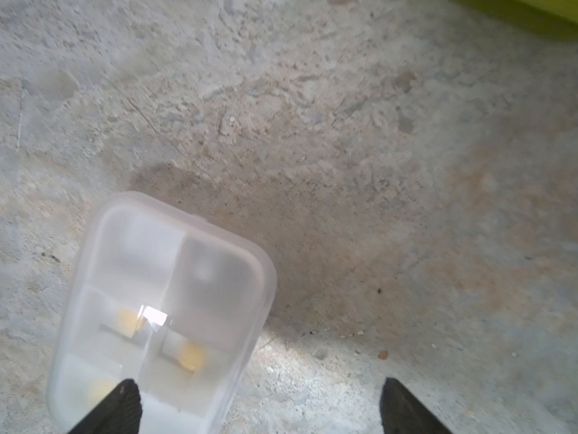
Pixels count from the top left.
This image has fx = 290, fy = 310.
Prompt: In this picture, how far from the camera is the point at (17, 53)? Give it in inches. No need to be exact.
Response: 4 inches

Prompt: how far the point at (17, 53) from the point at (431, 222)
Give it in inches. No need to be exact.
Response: 7 inches

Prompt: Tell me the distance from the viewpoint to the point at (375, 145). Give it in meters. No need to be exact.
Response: 0.11 meters

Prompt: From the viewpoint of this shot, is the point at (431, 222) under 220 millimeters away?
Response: yes

